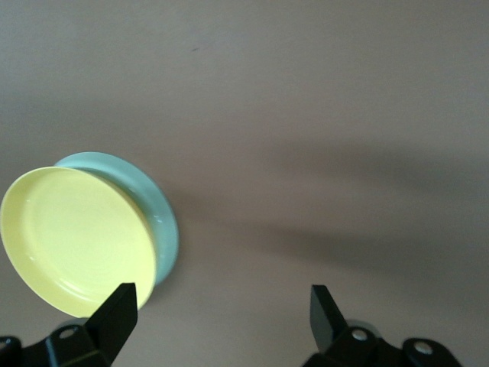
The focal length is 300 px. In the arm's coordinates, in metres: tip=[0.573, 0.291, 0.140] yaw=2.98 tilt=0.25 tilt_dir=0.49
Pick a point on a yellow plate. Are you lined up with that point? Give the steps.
Yellow plate: at (77, 238)
Where the gripper would land: (262, 207)
Offset right in the image: about -0.209 m
Offset up in the image: about -0.045 m
Image right, in the arm's axes = (cos(yaw), sin(yaw)) = (cos(2.98), sin(2.98)) = (-0.987, 0.161)
Image up, in the arm's axes = (-sin(yaw), cos(yaw)) = (-0.161, -0.987)
Move = offset right * image right + offset up * image up = -0.209 * (-0.987, 0.161) + (-0.045) * (-0.161, -0.987) = (0.214, 0.011) m
Target = tip + move = (0.573, 0.291) + (0.214, 0.011) = (0.787, 0.302) m
Length of the move = sqrt(0.214^2 + 0.011^2) = 0.214 m
Lined up (within 0.02 m)? 0.214 >= 0.02, so no
